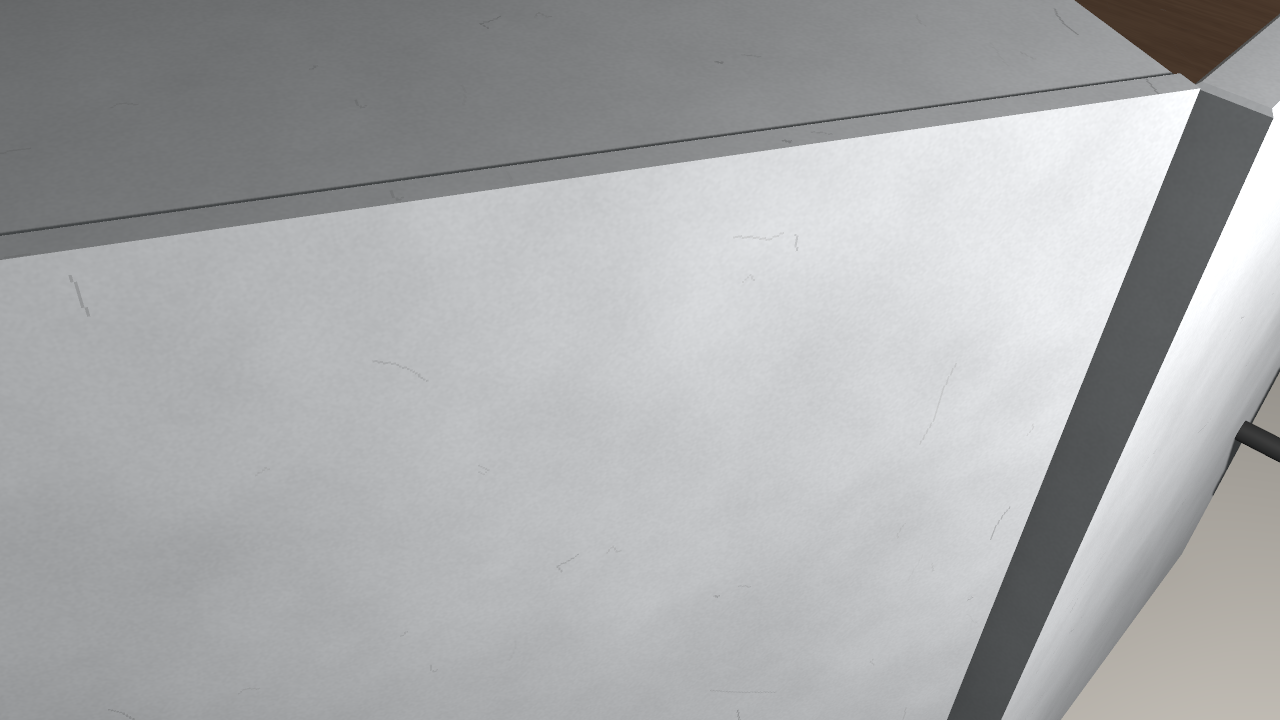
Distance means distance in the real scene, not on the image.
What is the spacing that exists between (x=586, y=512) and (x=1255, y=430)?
1.050 feet

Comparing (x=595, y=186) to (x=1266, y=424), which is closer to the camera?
(x=595, y=186)

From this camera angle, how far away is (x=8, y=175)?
0.548ft

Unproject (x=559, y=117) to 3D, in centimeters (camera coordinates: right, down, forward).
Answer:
(-1.2, -3.6, 18.8)

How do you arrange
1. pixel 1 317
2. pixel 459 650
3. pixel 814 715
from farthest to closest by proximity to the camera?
pixel 814 715 → pixel 459 650 → pixel 1 317

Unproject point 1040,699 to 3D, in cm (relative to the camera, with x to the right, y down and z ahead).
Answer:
(11.9, 10.1, 37.0)

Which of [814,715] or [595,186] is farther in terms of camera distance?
[814,715]

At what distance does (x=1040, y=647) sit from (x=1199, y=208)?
132mm

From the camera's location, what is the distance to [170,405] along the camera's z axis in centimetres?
17.6

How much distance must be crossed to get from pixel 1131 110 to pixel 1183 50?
27.49 inches

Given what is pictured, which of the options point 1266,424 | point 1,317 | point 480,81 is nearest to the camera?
point 1,317

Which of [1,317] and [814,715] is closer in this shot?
[1,317]

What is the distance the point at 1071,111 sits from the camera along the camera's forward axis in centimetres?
20.0

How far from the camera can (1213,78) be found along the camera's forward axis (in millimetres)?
211

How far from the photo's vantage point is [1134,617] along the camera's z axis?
19.59 inches

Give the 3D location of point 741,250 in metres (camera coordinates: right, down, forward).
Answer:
(0.016, -0.017, 0.195)

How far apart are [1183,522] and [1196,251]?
0.870 ft

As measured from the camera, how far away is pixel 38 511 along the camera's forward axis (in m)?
0.179

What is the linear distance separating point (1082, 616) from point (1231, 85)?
0.601 ft

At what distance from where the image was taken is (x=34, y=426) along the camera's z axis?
0.557ft

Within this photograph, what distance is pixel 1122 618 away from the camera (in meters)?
0.455

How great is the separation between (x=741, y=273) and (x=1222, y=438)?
28.2 cm

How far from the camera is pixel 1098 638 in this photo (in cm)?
42.0
